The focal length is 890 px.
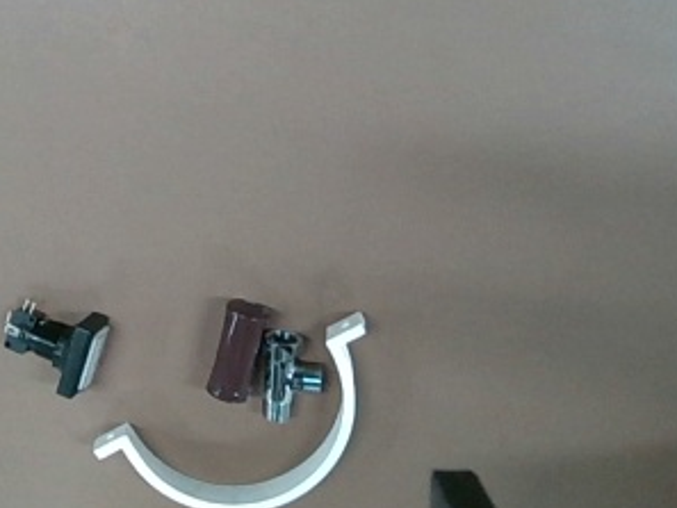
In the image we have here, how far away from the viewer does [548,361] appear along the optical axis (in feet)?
1.991

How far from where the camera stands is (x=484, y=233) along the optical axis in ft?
1.904

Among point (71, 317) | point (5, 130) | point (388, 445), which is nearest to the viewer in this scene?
point (5, 130)

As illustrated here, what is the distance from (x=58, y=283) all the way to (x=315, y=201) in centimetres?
17.8

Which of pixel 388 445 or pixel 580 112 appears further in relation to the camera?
pixel 388 445

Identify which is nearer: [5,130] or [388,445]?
[5,130]

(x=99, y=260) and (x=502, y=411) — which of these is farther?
(x=502, y=411)

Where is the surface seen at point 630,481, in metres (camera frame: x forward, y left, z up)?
(0.634, -0.193, -0.151)

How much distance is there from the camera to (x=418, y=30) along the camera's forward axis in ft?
1.780

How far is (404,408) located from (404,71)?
0.734 feet

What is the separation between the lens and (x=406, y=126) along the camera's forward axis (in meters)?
0.558

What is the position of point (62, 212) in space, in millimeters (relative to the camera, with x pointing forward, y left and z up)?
(558, 179, 26)

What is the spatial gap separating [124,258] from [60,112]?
0.339ft

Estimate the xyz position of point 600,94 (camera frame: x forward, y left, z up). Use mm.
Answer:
(561, -159, 99)

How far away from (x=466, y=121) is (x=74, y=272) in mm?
270

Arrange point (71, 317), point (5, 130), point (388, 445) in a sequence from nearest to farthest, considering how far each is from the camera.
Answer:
point (5, 130), point (71, 317), point (388, 445)

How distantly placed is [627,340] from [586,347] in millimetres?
26

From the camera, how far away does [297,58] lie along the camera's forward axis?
0.542m

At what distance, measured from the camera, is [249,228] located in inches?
22.40

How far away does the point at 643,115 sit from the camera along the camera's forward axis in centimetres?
56.7

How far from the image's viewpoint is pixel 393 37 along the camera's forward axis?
21.36 inches

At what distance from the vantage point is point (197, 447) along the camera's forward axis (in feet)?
1.996

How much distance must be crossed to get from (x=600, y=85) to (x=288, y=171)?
199 millimetres
